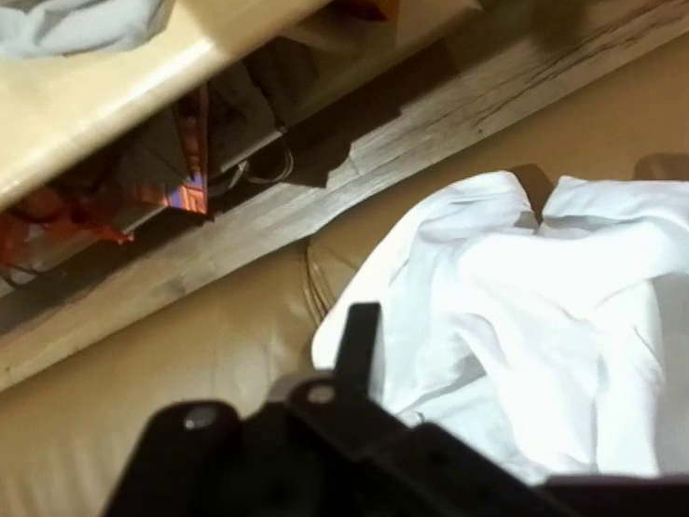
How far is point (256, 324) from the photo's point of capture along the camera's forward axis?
622mm

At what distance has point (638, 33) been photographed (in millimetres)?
883

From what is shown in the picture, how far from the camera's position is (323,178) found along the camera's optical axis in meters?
1.072

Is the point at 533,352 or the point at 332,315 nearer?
the point at 533,352

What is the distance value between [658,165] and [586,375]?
0.229 meters

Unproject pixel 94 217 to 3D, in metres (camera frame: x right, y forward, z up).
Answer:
(-0.331, 0.982, 0.055)

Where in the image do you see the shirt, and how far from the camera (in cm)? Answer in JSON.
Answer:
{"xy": [561, 280], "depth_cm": 32.7}

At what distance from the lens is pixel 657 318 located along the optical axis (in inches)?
12.08

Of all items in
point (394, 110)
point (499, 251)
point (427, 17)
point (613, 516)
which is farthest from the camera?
point (394, 110)

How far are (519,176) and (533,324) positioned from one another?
0.694 feet

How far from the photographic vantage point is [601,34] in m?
0.900

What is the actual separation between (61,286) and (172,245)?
222mm

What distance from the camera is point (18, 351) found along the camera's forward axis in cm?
130.0

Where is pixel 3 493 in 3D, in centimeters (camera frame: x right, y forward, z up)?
(-32.7, 72.1, -22.9)

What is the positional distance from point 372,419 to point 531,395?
24.2cm

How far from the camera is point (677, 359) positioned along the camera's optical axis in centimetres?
31.8

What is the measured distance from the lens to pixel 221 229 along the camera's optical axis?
3.741 ft
